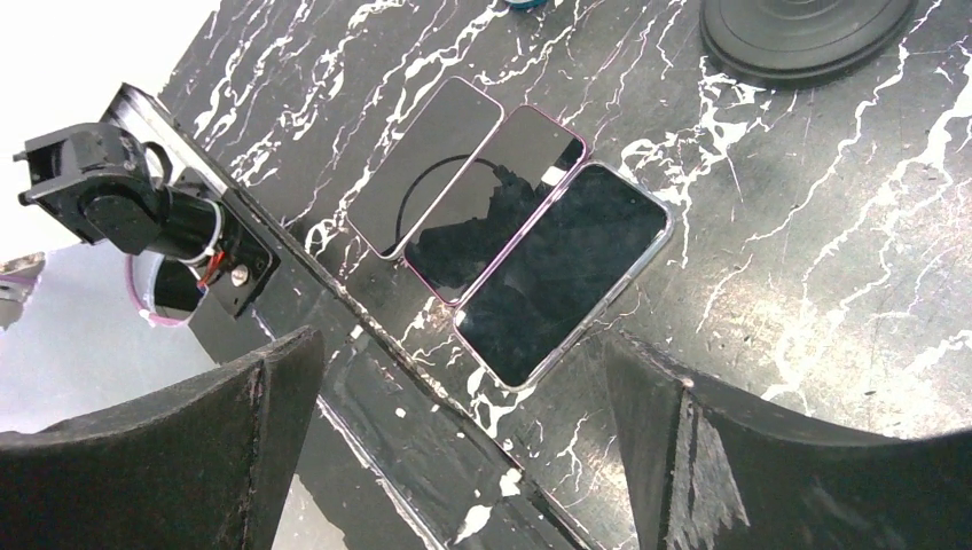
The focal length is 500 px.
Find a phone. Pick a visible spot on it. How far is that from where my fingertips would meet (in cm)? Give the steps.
Where the fingertips would meet: pixel (460, 339), depth ~ 14.9 cm
Phone: pixel (531, 154), depth ~ 34.6 cm
Ahead = object depth - fingertip depth = 34.6 - 14.9 = 19.7 cm
Right of the fingertips ~ 3.9 cm
Down from the fingertips ~ -10.5 cm
Distance = sqrt(ahead**2 + right**2 + down**2) = sqrt(19.7**2 + 3.9**2 + (-10.5)**2) = 22.7 cm
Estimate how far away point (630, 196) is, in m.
0.308
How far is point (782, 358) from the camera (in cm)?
26.2
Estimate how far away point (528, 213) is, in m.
0.336
